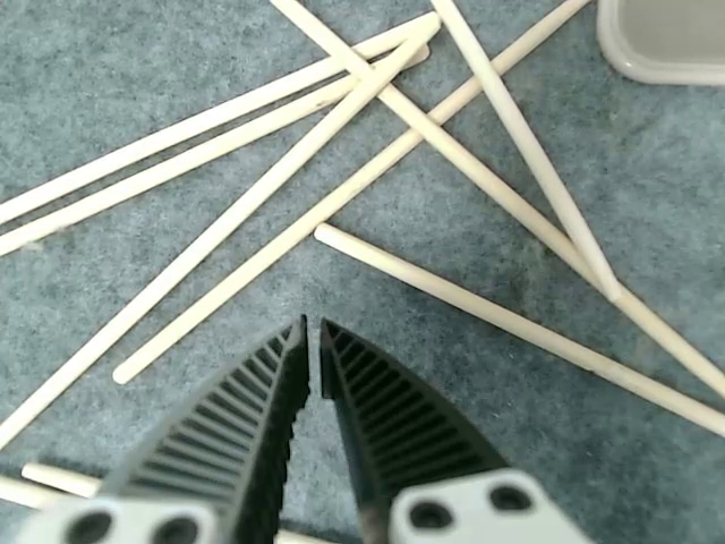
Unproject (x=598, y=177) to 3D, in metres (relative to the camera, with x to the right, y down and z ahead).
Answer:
(0.074, -0.030, 0.159)

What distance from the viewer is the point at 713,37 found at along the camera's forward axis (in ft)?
0.52

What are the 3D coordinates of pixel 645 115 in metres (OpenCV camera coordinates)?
(0.088, -0.049, 0.160)

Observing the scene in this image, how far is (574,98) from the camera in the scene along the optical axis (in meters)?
0.16

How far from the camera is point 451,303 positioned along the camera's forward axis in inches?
6.09

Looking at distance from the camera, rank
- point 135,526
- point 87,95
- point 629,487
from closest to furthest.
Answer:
1. point 135,526
2. point 629,487
3. point 87,95

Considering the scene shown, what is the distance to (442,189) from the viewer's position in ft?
0.53

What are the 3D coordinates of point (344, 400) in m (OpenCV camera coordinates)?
(-0.003, 0.025, 0.101)

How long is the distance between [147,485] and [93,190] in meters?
0.12

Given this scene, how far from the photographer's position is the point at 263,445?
87mm

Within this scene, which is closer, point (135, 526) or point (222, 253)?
point (135, 526)

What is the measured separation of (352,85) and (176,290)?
0.282ft

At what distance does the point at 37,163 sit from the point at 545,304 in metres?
0.17

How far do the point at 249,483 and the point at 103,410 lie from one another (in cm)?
10.4

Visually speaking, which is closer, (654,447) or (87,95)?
(654,447)

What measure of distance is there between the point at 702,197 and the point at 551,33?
0.07 meters

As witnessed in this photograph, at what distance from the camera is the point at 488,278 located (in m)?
0.16

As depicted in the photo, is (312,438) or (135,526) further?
(312,438)

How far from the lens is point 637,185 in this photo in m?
0.16

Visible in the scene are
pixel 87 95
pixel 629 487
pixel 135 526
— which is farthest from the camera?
pixel 87 95

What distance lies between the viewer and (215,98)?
0.17 meters

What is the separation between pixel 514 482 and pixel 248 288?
107 mm

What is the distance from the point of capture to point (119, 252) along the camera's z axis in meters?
0.17
